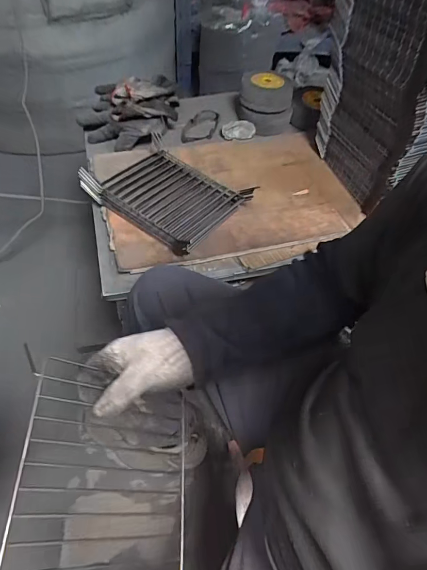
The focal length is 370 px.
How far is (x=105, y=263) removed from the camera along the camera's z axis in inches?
28.20

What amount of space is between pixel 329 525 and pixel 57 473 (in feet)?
3.047

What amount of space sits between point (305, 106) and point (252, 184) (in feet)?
1.129

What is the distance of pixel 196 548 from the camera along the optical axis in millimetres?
797

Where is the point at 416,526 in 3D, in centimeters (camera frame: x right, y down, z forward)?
(13.6, 16.1, 24.9)

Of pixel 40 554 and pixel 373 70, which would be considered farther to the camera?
pixel 40 554

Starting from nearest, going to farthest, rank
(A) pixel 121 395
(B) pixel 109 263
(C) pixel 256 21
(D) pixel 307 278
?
(A) pixel 121 395 < (D) pixel 307 278 < (B) pixel 109 263 < (C) pixel 256 21

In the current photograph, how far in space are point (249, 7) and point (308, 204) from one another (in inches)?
52.94

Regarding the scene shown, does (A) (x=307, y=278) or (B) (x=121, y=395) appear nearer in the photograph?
(B) (x=121, y=395)

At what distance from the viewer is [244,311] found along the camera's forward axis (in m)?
0.462

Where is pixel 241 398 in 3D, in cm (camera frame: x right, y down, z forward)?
(3.9, 15.8, 51.9)

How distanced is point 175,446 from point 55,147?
142.6 cm

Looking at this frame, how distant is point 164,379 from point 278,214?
1.748 feet

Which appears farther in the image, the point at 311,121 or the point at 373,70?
the point at 311,121

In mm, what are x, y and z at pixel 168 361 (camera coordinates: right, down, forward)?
(-50, 85, 413)

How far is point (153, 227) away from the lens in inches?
28.50

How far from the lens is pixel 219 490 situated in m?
0.883

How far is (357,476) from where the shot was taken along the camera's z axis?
313mm

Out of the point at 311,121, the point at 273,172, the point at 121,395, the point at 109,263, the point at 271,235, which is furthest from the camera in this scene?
the point at 311,121

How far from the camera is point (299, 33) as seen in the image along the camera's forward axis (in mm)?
2142

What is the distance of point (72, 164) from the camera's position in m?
1.599

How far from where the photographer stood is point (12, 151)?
5.332ft

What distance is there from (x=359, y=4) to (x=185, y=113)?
458mm
